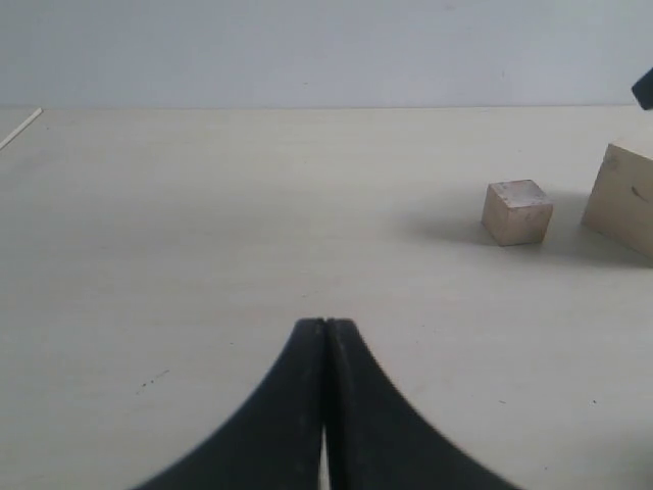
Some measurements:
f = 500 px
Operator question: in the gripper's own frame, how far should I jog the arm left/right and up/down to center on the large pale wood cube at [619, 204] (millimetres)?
right by 240 mm; down by 61 mm

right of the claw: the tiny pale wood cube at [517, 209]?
yep

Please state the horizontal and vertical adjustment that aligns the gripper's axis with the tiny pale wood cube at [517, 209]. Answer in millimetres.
right by 154 mm; down by 62 mm

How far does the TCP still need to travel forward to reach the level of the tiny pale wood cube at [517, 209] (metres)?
approximately 0.285 m

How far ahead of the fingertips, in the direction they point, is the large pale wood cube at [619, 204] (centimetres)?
approximately 29.4 cm

